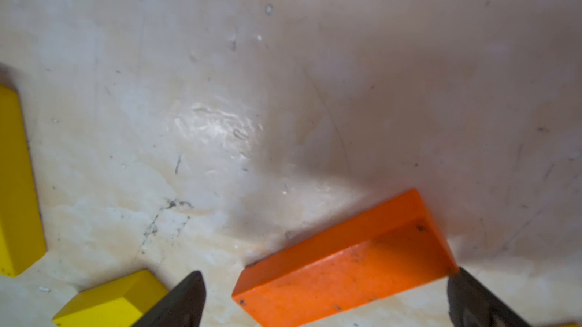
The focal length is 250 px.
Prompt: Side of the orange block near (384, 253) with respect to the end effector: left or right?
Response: right

